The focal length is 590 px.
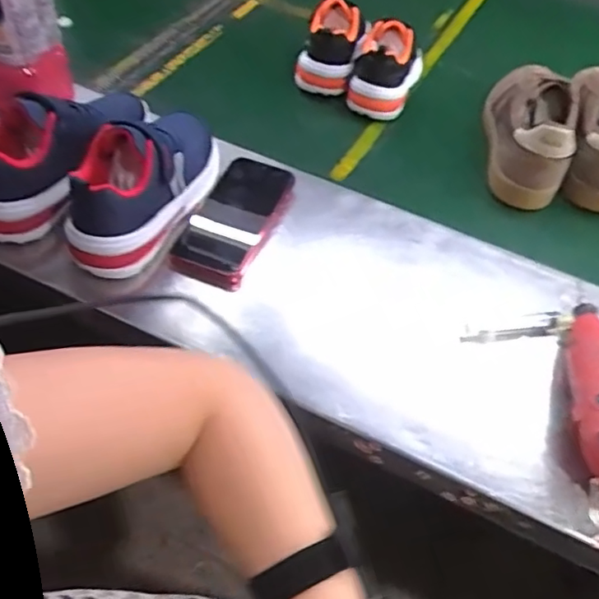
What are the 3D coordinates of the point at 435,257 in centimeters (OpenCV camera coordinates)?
(14.4, -4.5, 62.4)

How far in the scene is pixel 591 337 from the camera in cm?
51.9

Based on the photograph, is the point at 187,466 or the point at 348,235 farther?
the point at 348,235

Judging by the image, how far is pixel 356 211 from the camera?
64.4 cm

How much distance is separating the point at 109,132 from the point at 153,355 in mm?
266

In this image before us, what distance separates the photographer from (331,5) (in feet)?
2.57

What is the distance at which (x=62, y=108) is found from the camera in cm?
56.3

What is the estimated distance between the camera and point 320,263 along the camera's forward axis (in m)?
0.66

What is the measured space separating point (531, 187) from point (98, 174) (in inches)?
18.93

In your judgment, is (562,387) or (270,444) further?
(562,387)

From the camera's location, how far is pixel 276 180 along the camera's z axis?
2.087ft

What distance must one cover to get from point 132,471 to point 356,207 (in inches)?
15.87

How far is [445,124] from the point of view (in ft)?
2.68

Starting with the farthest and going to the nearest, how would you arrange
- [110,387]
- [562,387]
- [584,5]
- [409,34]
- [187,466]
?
[584,5], [409,34], [562,387], [187,466], [110,387]

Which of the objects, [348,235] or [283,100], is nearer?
[348,235]

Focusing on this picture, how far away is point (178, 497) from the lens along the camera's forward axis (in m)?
1.14

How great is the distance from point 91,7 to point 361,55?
483 millimetres

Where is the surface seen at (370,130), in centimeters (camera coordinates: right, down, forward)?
(9.5, -22.5, 78.4)

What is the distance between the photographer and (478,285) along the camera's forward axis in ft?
2.07

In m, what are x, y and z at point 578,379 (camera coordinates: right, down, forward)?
(0.234, 0.067, 0.496)

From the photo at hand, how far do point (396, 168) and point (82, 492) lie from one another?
580 mm

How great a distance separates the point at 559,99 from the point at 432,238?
0.25m

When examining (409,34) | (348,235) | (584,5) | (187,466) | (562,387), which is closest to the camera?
(187,466)
